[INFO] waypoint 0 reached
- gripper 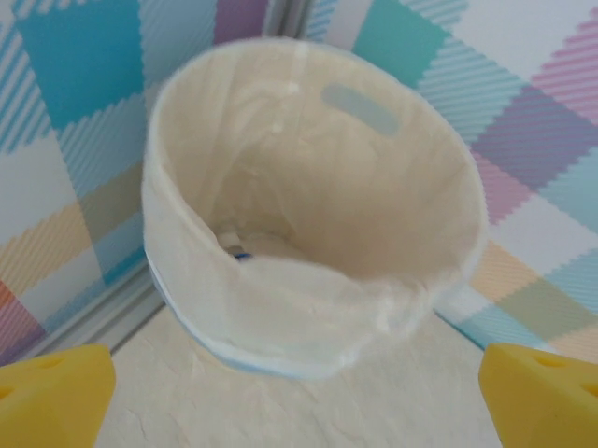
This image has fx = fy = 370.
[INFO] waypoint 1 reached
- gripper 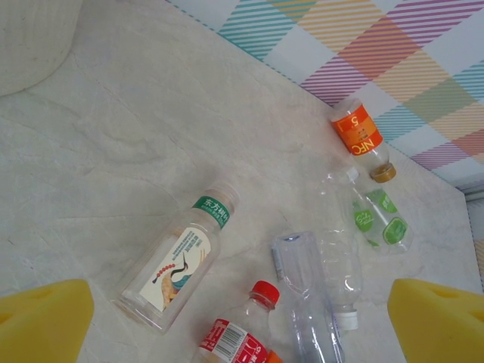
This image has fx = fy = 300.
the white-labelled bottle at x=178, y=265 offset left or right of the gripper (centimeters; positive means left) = 5.3
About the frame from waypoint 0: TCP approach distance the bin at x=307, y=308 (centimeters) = 9.2
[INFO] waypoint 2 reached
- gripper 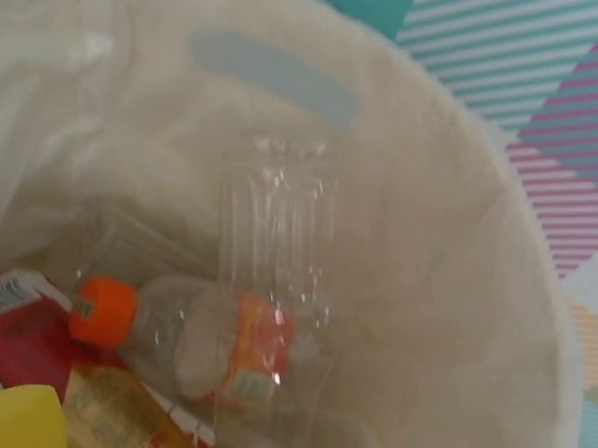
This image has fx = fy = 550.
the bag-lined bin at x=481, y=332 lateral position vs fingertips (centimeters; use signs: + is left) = -5.6
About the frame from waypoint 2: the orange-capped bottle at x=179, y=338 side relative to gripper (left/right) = left
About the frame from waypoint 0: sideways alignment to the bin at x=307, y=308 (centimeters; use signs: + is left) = -0.7
